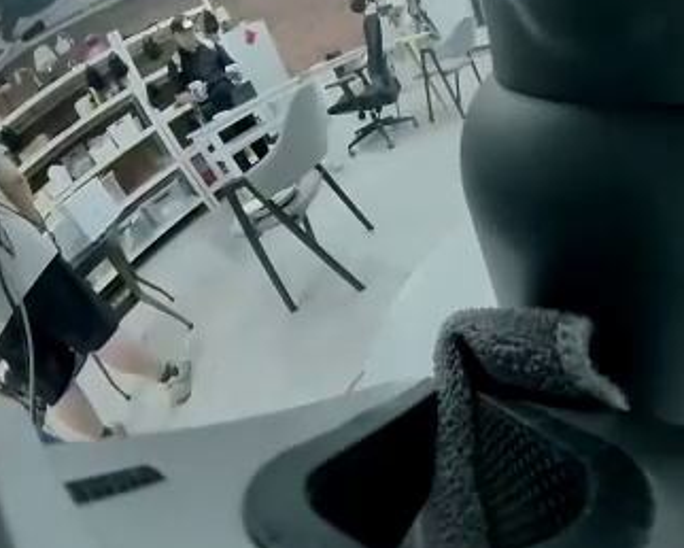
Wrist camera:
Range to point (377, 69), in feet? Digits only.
7.4

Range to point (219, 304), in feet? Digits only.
6.5

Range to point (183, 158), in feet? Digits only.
10.7

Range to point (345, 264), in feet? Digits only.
5.3

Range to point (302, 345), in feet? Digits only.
4.5

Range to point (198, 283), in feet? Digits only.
7.7

